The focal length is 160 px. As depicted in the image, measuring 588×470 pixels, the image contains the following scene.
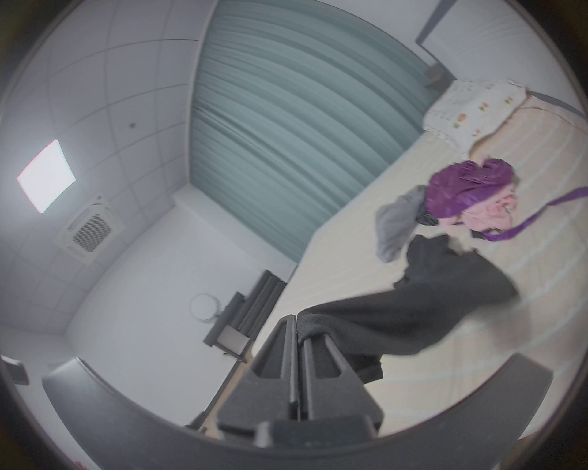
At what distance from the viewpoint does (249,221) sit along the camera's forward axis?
295.0cm

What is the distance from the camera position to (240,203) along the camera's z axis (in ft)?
8.72

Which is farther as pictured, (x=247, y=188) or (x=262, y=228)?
(x=262, y=228)

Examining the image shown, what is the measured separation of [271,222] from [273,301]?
1379mm

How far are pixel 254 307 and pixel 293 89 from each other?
2975 millimetres

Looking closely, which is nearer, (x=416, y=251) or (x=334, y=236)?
(x=416, y=251)

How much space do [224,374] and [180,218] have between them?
3.05m

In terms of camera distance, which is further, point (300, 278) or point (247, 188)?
point (247, 188)

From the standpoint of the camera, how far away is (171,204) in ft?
9.05

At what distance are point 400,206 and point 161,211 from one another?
12.098 ft

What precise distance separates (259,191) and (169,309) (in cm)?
250.9

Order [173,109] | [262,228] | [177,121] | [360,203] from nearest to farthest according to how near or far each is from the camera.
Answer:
[360,203] → [173,109] → [177,121] → [262,228]

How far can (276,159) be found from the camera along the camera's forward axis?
5.908 feet

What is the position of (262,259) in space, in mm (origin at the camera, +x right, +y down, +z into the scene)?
(-582, 461, 2940)

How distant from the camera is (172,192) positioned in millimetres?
2577

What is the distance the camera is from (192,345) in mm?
2038

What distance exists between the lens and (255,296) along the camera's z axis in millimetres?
2579

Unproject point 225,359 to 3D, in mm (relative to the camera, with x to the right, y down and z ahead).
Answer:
(-1165, 2119, 2146)

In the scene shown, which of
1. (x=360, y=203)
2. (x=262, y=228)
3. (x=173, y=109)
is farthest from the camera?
(x=262, y=228)

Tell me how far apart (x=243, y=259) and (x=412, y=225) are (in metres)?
2.93

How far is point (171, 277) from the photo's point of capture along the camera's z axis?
234.6 cm

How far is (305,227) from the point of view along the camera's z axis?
239.0 cm

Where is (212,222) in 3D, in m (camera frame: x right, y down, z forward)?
(-1.530, -0.232, 2.801)
